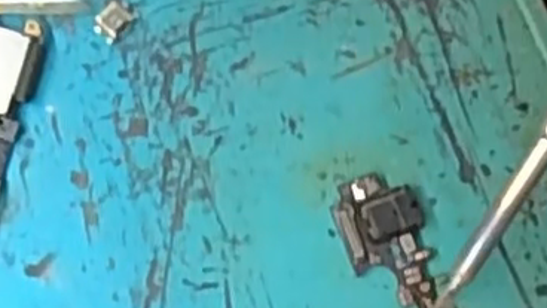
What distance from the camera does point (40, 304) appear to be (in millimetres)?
213

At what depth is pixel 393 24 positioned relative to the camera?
230mm

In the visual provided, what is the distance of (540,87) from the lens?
8.87 inches

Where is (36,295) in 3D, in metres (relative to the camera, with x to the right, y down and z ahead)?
(-0.053, 0.032, 0.214)

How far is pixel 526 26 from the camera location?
23.0 cm

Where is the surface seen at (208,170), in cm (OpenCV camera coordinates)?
(-1.5, 0.4, 22.2)

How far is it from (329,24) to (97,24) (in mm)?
56

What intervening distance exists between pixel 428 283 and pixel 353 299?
0.017 meters

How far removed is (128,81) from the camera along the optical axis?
0.226 meters

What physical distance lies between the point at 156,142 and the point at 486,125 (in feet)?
0.255

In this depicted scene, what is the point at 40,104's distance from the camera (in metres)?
0.224

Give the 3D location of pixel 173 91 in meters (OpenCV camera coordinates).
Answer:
(-0.024, -0.015, 0.225)

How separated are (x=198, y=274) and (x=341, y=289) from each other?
32mm

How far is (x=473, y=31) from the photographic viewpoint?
0.755 feet

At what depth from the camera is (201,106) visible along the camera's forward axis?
225 millimetres

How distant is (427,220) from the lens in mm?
219

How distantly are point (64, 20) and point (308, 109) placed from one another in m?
0.063

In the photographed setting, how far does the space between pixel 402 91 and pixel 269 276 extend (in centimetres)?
5.4
